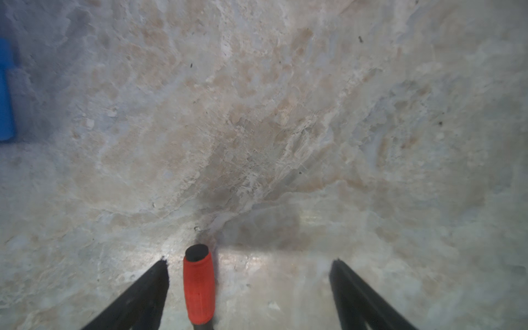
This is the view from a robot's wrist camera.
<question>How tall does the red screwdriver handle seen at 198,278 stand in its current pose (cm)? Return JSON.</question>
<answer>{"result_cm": 1.9}</answer>
